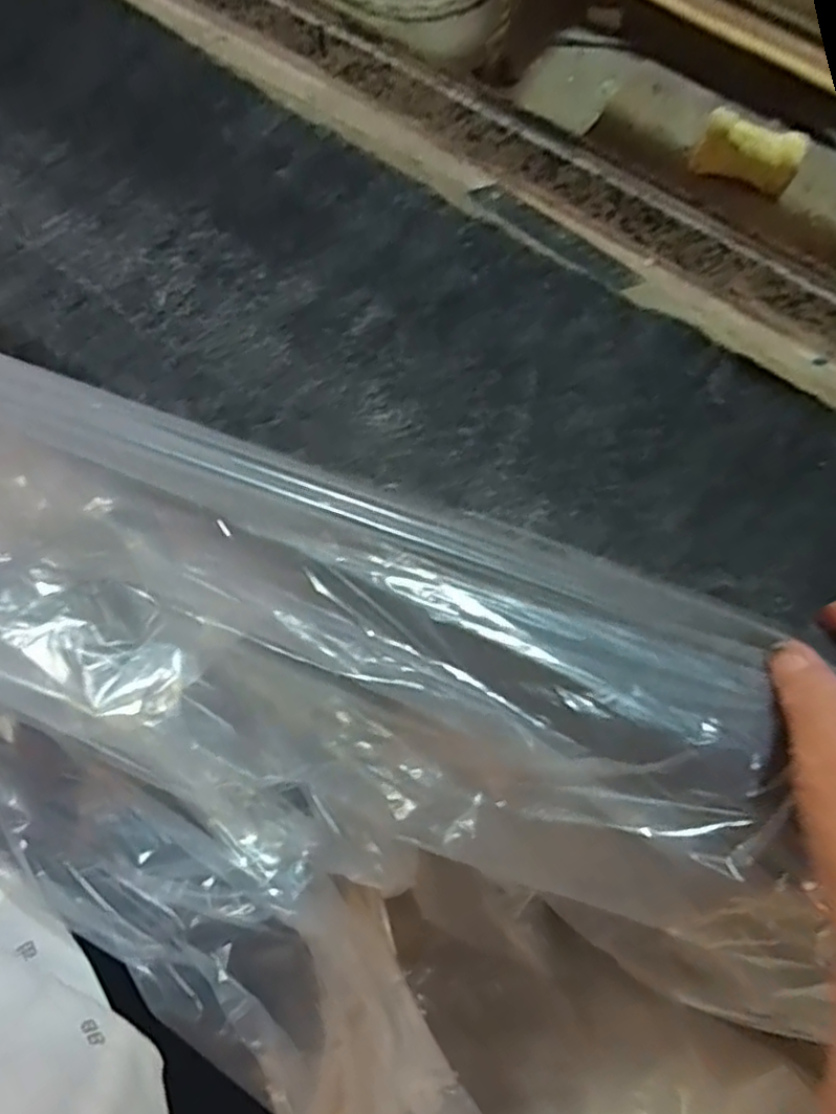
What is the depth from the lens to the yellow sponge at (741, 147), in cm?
35.3
